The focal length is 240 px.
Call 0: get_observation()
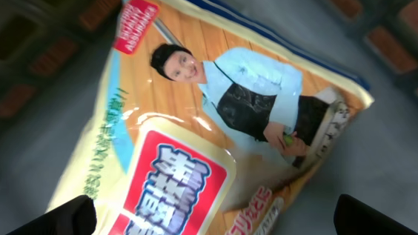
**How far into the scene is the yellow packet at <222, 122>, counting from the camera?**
~12.7 cm

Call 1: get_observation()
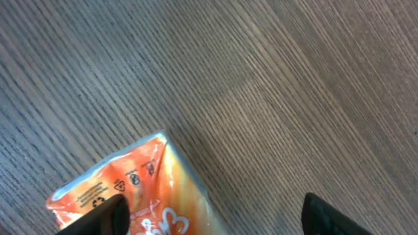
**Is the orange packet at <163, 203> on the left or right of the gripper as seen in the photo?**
left

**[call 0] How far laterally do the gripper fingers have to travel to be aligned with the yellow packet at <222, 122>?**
right 0.5 cm

